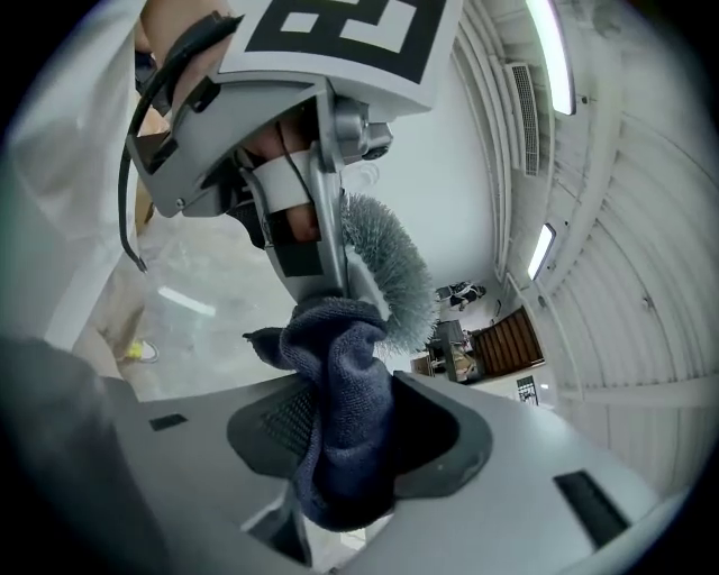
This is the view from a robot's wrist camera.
Question: quick q: point (x=225, y=285) under 4.7 feet from the cam? Return a boolean.
Answer: True

Question: the depth at point (x=216, y=329)?
Answer: 2.6 feet.

Question: Depth-wise, which is further back, point (x=446, y=186) or point (x=458, y=357)?
Answer: Point (x=458, y=357).

Question: What's the range from the camera to point (x=430, y=244)?
Answer: 10.5 feet.

